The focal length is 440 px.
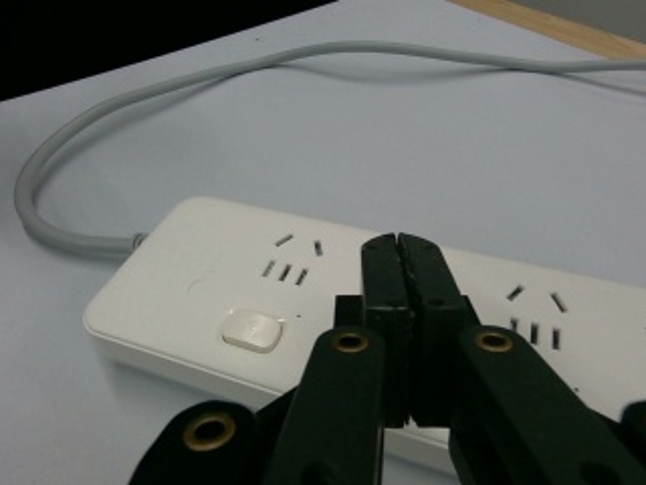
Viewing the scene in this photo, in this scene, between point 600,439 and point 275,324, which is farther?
point 275,324

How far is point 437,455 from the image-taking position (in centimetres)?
10.1

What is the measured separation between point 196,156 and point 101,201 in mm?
54

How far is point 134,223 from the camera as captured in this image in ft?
0.722

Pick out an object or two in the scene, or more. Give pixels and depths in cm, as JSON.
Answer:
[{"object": "white switch", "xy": [253, 330], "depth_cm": 13.7}]

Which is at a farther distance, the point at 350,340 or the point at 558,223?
the point at 558,223

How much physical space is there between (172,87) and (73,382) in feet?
0.676

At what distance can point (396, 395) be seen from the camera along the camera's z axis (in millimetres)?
71

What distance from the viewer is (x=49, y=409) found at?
6.21 inches

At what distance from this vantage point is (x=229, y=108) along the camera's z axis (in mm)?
290

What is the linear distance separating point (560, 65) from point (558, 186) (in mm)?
125

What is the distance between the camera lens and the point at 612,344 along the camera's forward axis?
0.403 feet

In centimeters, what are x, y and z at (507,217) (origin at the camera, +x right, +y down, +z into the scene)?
(8.8, -1.2, 20.1)

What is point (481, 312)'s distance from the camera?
135 millimetres

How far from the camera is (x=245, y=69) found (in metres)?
0.320

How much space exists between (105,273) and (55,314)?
24 mm

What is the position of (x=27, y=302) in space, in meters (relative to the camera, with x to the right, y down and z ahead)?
(-0.122, 0.025, 0.191)

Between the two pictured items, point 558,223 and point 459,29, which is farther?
point 459,29
